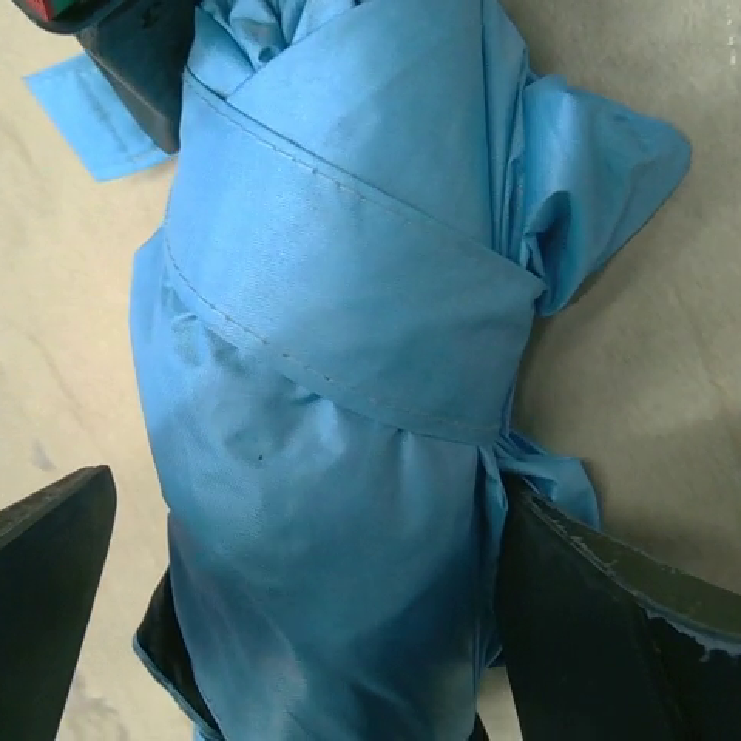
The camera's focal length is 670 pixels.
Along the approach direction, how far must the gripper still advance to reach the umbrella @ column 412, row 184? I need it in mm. 9 millimetres from the fingertips.
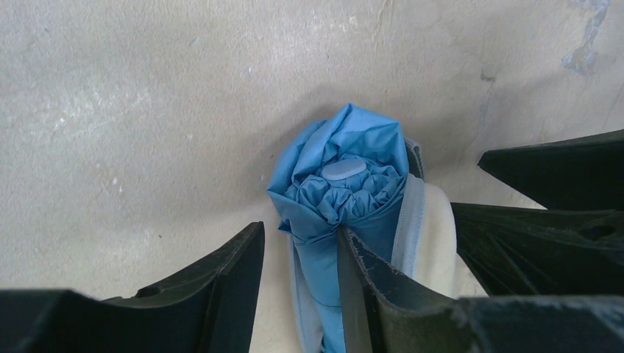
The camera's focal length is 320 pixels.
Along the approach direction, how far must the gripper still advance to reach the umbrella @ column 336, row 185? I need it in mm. 14 millimetres from the fingertips.
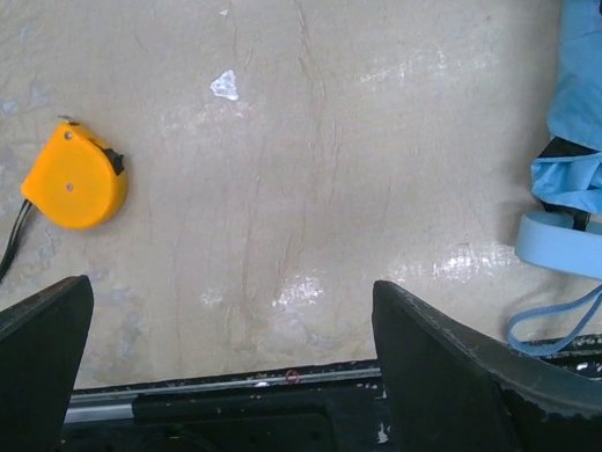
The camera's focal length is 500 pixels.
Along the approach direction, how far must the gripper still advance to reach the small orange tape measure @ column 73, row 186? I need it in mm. 129 millimetres from the fingertips.
